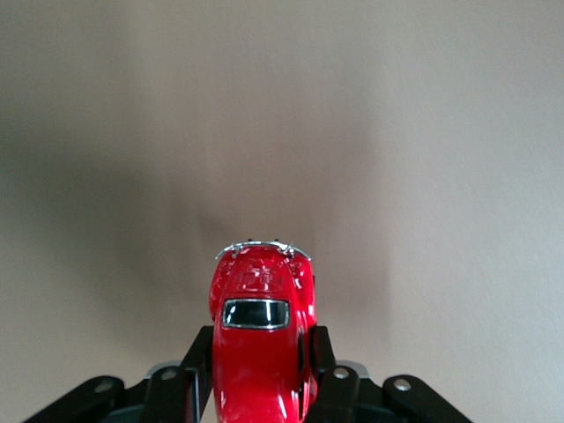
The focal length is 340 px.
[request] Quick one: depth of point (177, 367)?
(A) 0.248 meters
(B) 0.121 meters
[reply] (B) 0.121 meters
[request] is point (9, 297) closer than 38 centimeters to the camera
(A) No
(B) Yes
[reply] (B) Yes
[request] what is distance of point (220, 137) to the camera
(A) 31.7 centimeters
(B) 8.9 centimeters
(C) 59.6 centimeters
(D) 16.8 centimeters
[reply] (D) 16.8 centimeters
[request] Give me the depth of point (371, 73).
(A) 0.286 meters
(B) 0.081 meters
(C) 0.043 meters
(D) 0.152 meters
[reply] (D) 0.152 meters
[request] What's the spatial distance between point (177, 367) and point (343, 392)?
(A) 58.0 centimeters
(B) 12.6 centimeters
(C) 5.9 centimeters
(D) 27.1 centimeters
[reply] (C) 5.9 centimeters
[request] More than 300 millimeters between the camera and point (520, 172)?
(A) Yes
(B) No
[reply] (B) No
